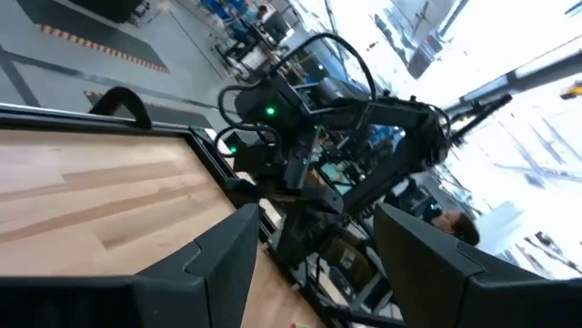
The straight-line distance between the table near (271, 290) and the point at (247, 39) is five hundred thirty-nine centimetres.
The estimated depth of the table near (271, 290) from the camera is fifty-six centimetres.
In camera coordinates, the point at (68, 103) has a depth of one hundred seventy-six centimetres.
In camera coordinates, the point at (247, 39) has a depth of five hundred twenty-seven centimetres.
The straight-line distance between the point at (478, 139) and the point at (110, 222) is five hundred twenty centimetres.
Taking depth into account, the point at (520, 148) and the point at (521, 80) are two hundred twenty-nine centimetres apart.
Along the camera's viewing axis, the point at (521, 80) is two hundred sixteen centimetres out.
